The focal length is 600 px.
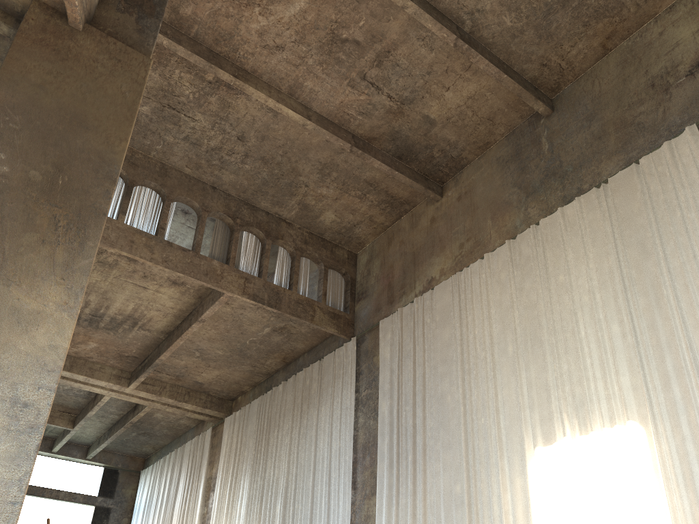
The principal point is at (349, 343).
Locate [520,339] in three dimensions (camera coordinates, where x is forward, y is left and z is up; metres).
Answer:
(10.68, -3.05, 0.06)

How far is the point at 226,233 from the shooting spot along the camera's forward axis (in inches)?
587

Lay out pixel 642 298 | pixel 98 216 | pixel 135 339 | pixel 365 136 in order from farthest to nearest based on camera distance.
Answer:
pixel 135 339
pixel 365 136
pixel 642 298
pixel 98 216

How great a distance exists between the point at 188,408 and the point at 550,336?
13970 millimetres

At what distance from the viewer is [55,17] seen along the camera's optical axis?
17.8ft

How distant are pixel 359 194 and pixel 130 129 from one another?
9.81 metres

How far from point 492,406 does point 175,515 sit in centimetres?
1529

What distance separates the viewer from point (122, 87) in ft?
18.3

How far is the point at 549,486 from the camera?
9213 mm

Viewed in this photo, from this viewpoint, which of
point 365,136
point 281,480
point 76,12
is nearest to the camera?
point 76,12

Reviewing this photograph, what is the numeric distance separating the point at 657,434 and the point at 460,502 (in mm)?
3722

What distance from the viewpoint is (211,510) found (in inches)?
780

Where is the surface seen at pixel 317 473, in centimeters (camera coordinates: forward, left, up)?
(1482, 78, -323)

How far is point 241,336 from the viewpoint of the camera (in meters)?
17.0

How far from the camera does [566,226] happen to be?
34.7ft

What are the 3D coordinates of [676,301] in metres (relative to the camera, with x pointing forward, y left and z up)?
(8.37, -4.57, 0.57)

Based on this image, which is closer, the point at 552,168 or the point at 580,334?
the point at 580,334

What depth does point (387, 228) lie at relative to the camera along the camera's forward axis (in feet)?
52.5

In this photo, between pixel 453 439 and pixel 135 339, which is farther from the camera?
pixel 135 339

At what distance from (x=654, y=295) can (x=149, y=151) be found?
1105 centimetres

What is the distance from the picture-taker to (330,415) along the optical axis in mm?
15054

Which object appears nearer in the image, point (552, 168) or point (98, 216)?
point (98, 216)

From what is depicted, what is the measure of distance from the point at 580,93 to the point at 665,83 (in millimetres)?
1858
